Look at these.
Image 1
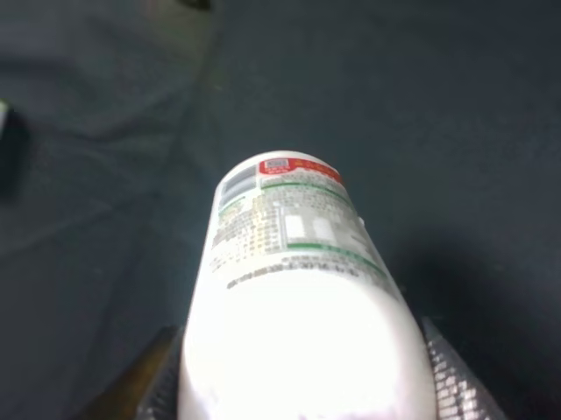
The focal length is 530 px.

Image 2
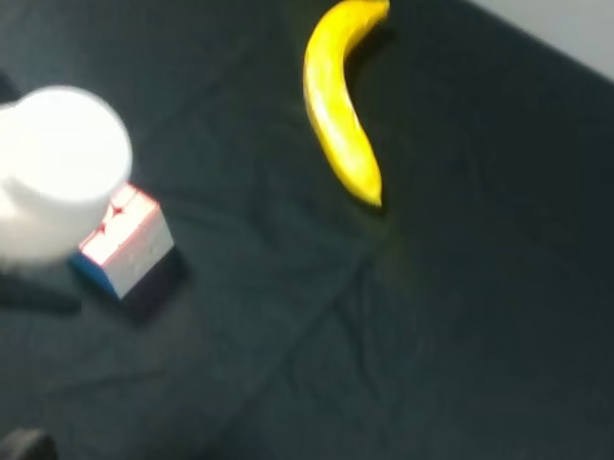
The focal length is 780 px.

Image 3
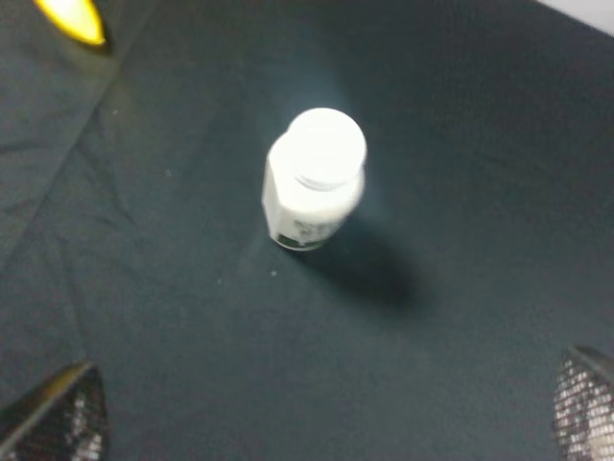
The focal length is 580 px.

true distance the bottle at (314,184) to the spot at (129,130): 20.7 cm
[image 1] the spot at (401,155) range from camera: 33.1 cm
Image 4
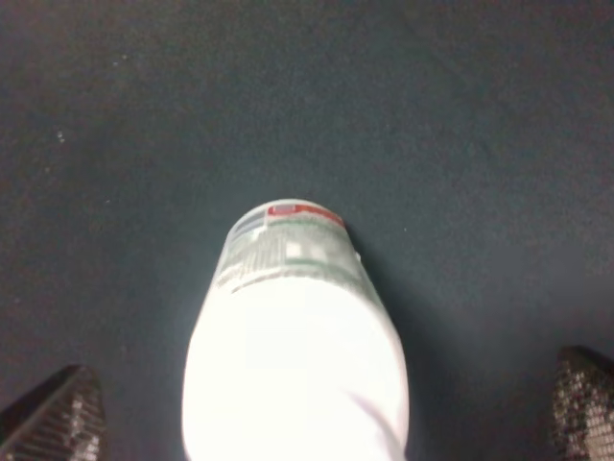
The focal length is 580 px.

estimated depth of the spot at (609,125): 24.5 cm
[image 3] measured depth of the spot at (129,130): 44.8 cm
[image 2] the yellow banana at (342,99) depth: 60.6 cm
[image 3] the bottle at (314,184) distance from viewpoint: 30.7 cm
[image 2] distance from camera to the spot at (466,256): 58.0 cm
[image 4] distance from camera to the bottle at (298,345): 12.4 cm
